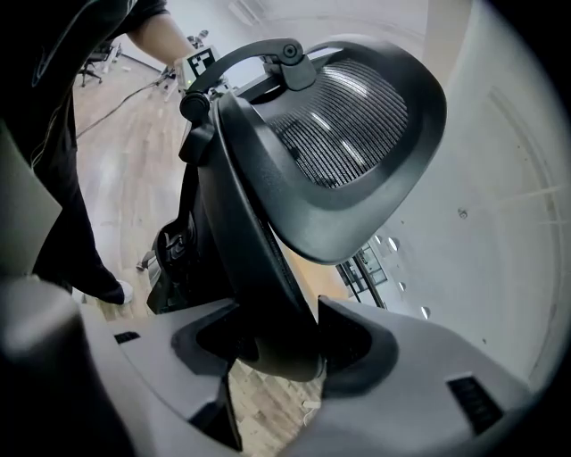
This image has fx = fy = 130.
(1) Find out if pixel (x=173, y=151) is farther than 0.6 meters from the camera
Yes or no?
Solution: yes
